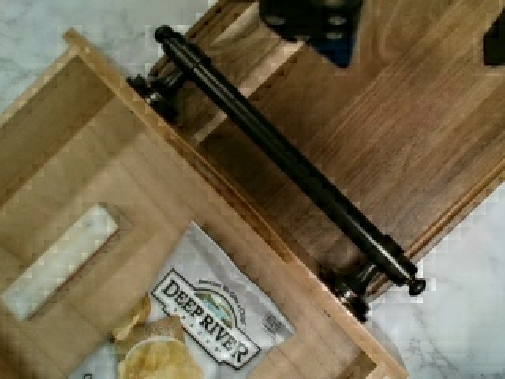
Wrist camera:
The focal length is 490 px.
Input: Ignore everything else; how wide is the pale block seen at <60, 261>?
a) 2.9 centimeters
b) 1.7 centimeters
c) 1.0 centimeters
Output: a)
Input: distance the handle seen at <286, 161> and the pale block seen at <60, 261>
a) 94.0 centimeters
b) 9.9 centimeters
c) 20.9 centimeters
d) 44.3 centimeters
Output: c)
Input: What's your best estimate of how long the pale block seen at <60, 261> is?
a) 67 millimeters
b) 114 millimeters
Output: b)
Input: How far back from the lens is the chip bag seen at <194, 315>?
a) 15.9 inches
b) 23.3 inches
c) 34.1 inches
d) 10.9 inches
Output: a)
